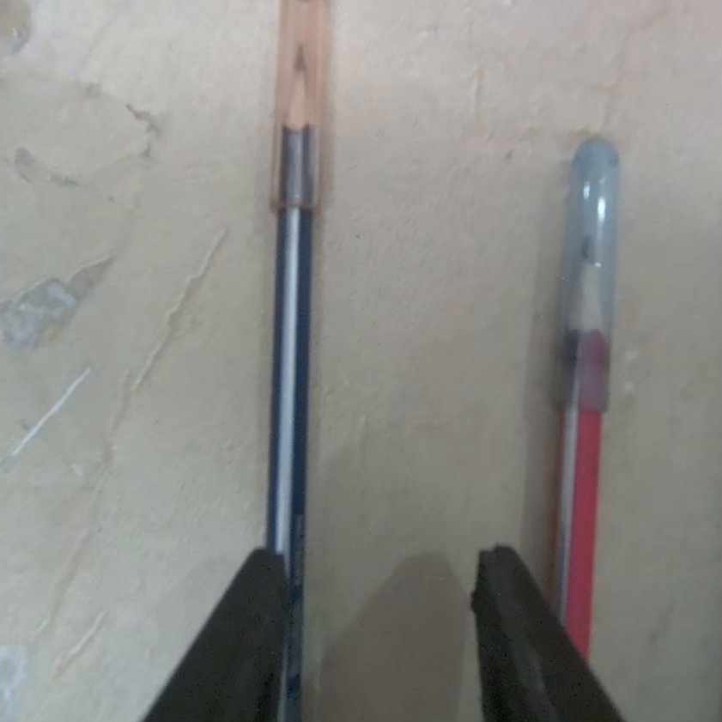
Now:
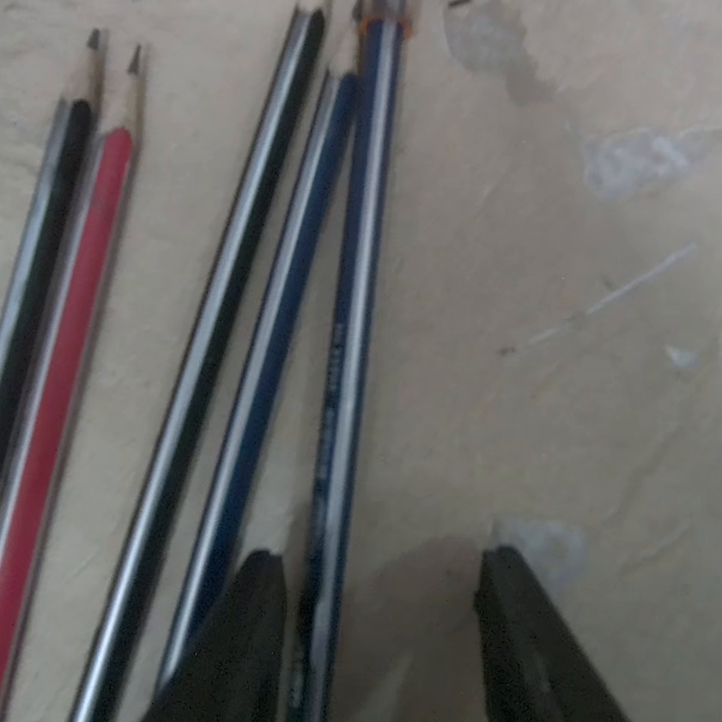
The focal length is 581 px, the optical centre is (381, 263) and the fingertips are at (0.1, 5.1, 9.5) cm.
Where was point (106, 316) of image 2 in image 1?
out of view
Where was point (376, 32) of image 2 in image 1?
out of view
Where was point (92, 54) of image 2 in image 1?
out of view
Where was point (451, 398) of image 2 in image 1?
out of view
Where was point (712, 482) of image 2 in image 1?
[118, 571]
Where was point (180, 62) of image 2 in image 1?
out of view
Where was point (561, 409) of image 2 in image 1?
[0, 546]
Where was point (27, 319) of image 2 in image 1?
out of view
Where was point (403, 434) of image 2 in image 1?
out of view
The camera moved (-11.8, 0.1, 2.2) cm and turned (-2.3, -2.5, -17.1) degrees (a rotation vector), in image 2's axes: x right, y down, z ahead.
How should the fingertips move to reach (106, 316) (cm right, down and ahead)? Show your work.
Match in image 1: out of view, so can't triangulate
Depth by eye ≈ 11.7 cm
Right of the camera = (x - centre x) · depth / focal length = (106 - 381) · 11.7 / 581 = -5.5 cm
Down from the camera = (y - centre y) · depth / focal length = (316 - 263) · 11.7 / 581 = 1.1 cm
Offset = (right, down, depth) - fingertips = (-5.5, 1.1, 11.7) - (0.1, 5.1, 9.5) = (-5.6, -4.0, 2.2) cm
Is that point where the fingertips would close? no
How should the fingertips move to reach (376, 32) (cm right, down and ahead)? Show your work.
Match in image 1: out of view, so can't triangulate
Depth by eye ≈ 11.8 cm
Right of the camera ≈ -0.1 cm
Down from the camera ≈ -4.4 cm
Offset = (right, down, depth) - fingertips = (-0.1, -4.4, 11.8) - (0.1, 5.1, 9.5) = (-0.2, -9.5, 2.3) cm
Is that point where the fingertips would close? no
